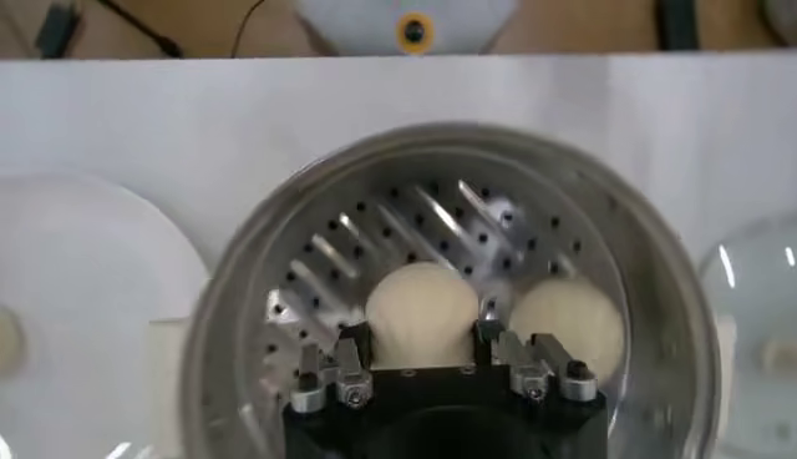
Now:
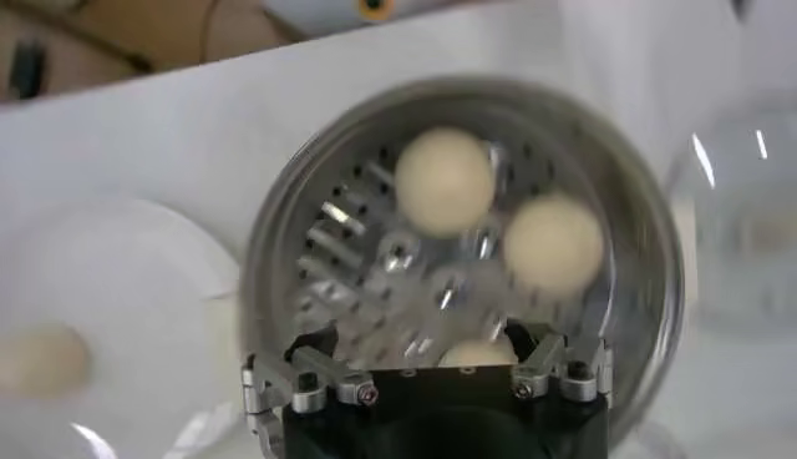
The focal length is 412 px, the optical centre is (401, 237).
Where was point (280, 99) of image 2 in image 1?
[296, 110]
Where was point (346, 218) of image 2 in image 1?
[337, 257]
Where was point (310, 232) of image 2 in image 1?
[294, 264]
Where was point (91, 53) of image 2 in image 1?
[123, 27]
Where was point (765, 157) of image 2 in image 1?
[796, 272]
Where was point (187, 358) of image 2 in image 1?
[132, 369]
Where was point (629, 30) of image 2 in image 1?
[674, 112]
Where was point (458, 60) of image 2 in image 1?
[492, 107]
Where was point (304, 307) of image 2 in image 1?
[271, 347]
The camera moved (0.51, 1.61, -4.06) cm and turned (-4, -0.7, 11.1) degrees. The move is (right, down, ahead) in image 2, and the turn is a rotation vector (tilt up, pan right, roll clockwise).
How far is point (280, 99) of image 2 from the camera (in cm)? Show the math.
Match in image 1: (296, 110)
Lens distortion: small
Without the rotation = (296, 110) rotated by (4, 0.7, -11.1) degrees = (273, 101)
Parallax in x = 273 − 280 = -7 px, too small to triangulate
Estimated depth ≈ 43.6 cm
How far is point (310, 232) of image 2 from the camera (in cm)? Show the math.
Match in image 1: (294, 264)
Lens distortion: small
Without the rotation = (294, 264) rotated by (4, 0.7, -11.1) degrees = (304, 255)
Parallax in y = 255 − 232 = 23 px
Pixels from centre = 255 − 237 = 18 px
Depth = (focal length × move down − pixels from centre × move ahead) ÷ parallax = (412 × 1.61 − 18 × (-4.06)) ÷ 23 = (663.32 − (-73.08)) ÷ 23 = 736.4 ÷ 23 = 32.0 cm
